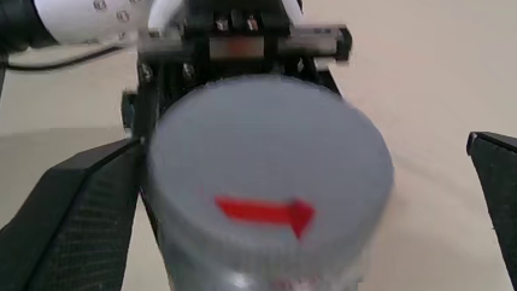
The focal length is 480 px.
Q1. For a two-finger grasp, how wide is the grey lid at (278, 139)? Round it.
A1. Around 5 cm

